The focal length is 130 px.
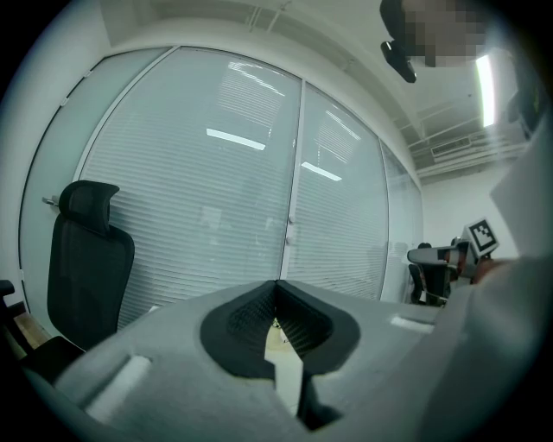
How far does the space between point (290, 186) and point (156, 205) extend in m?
0.590

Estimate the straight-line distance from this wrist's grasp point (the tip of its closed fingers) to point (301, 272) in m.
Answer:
0.556

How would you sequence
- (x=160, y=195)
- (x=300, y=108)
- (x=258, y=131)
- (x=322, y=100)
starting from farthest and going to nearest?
(x=322, y=100), (x=300, y=108), (x=258, y=131), (x=160, y=195)

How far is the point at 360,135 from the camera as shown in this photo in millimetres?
980

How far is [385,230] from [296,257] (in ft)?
3.229

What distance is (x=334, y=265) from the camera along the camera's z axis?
0.704 meters

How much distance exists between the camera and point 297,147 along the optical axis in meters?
0.662

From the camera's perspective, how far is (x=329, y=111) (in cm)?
83.5

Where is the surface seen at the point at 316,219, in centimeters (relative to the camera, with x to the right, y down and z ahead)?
(20.7, 0.5, 67.1)

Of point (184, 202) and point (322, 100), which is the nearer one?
point (184, 202)

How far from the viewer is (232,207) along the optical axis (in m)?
0.515

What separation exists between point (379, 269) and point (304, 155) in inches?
43.91

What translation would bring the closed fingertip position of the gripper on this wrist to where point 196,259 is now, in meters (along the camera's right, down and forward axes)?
(-0.320, 0.104, 0.335)

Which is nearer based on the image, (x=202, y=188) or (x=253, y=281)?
(x=202, y=188)

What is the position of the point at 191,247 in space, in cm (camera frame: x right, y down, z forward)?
(-32.9, 11.0, 44.2)

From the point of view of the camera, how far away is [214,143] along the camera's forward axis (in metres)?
0.498

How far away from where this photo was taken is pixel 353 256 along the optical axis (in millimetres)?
778

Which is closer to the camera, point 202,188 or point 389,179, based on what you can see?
point 202,188

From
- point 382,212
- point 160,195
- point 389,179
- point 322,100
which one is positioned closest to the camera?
point 160,195

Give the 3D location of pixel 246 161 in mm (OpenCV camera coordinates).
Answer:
(-138, -261, 552)

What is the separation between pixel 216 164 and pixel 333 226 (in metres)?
0.676

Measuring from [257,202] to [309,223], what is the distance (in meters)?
0.285

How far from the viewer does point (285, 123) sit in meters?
0.650

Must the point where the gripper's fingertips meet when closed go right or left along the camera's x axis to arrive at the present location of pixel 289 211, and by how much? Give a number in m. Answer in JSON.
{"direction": "right", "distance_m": 0.046}

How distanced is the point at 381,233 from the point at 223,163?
4.175ft

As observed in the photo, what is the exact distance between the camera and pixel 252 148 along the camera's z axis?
56.6cm

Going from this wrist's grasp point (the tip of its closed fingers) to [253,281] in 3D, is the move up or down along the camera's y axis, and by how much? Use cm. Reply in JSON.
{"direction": "down", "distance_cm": 21.7}
